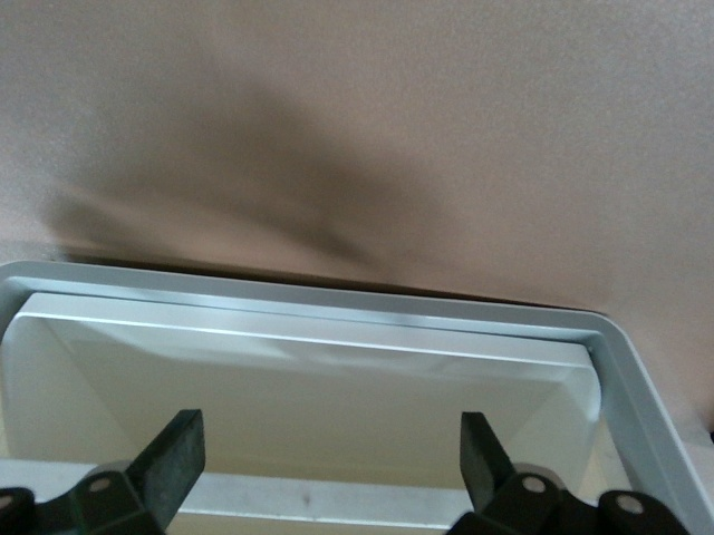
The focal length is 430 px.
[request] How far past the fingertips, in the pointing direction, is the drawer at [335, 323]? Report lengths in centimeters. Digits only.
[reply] 2.8
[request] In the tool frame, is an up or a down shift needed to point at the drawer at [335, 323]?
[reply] up
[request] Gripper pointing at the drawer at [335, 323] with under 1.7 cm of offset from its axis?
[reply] no
